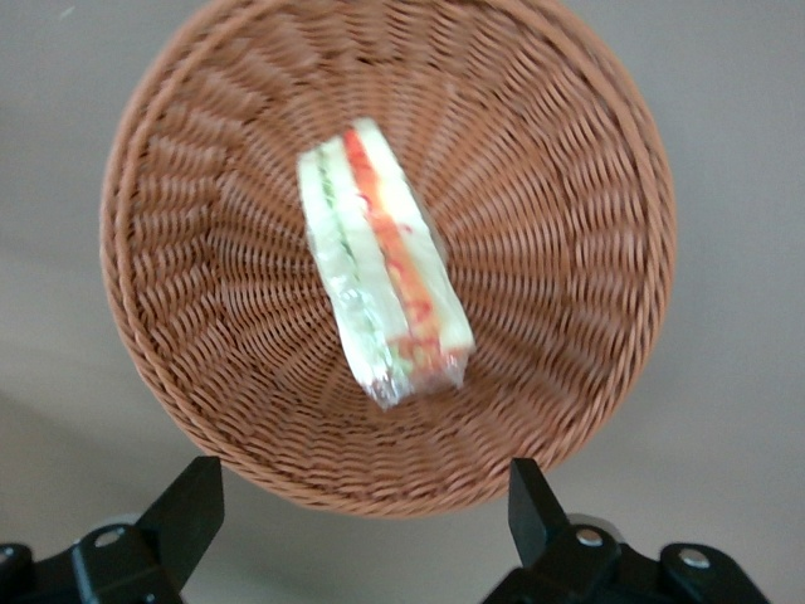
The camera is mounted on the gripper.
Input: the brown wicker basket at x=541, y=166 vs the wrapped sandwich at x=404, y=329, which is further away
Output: the brown wicker basket
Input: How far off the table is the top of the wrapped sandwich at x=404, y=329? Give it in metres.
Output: 0.13 meters
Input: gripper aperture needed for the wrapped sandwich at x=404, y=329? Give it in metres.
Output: 0.05 meters
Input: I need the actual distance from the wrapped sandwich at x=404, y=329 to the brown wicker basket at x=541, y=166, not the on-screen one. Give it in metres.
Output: 0.15 meters
